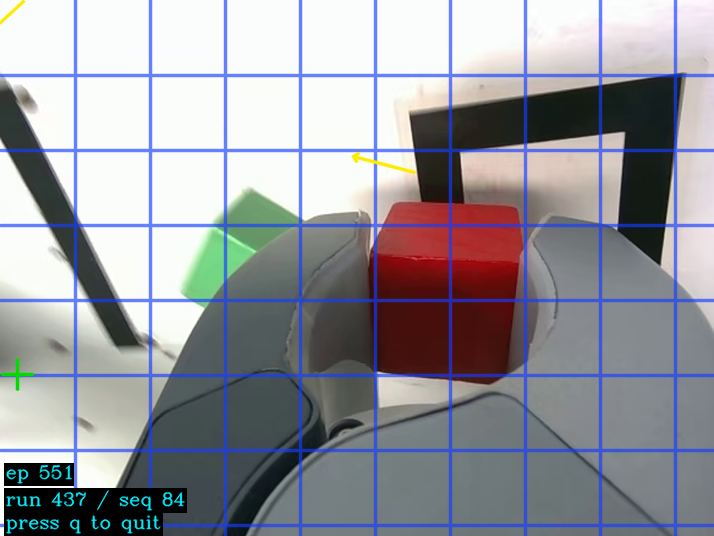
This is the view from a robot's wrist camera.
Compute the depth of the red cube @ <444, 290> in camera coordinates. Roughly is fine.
Its depth is about 0.12 m.
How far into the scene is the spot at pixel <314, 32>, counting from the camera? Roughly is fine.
The camera is 0.18 m from the spot at pixel <314, 32>.
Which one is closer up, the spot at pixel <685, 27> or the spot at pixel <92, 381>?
The spot at pixel <685, 27>, it seems.
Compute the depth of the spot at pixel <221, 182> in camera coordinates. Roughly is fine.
It's about 0.22 m away.
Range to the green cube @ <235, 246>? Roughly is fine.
About 0.18 m.
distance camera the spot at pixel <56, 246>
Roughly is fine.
Approximately 0.25 m.
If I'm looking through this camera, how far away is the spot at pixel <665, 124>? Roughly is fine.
It's about 0.17 m away.
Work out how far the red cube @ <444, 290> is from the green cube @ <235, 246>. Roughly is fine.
Estimated: 0.09 m.
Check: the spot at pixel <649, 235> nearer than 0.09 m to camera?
No.
